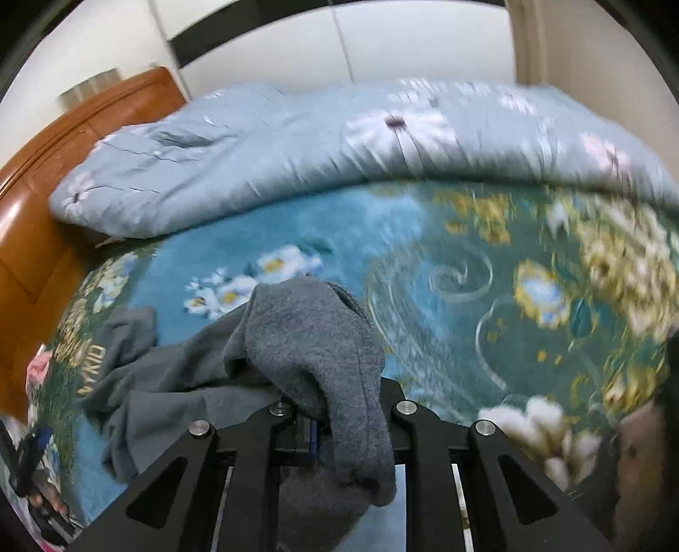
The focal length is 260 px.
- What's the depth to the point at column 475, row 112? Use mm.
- 358 mm
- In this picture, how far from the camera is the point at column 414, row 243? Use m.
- 0.297 m
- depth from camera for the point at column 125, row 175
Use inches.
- 19.4 in
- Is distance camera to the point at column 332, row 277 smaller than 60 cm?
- yes
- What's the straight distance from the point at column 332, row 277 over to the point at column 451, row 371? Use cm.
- 16.9 cm
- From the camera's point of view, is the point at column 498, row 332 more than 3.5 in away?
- yes
